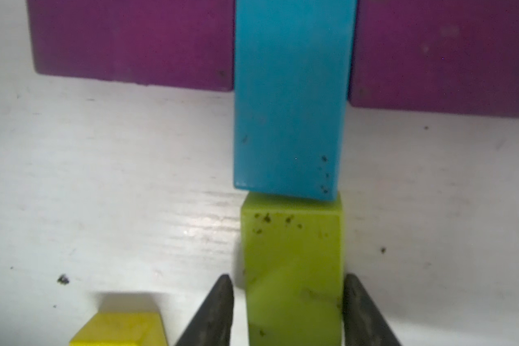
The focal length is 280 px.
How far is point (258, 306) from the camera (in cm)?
8.1
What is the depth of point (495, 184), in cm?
8.1
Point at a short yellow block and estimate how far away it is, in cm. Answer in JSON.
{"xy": [120, 345], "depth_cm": 9.6}
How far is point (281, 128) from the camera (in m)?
0.069
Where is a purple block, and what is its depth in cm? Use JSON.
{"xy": [136, 23], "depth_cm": 7.0}
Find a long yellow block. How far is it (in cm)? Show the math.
Pixel: (292, 229)
Opposite edges: (245, 286), (342, 285)
Size in pixels = √((342 - 245)² + (286 - 285)²) = 97 px
Real size ≈ 2.8 cm
Depth = focal length · real size / size in pixels = 280 · 2.8 / 97 = 8.1 cm
